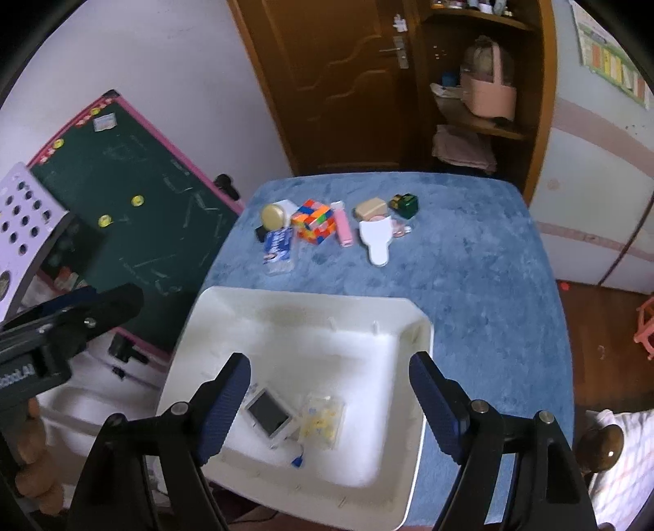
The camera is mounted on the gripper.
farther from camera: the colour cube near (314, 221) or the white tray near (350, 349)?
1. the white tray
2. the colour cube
2.
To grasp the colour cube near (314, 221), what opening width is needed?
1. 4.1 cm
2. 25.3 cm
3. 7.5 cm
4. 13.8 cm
3.
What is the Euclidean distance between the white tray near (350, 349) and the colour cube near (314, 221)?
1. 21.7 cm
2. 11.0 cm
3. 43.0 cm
1.
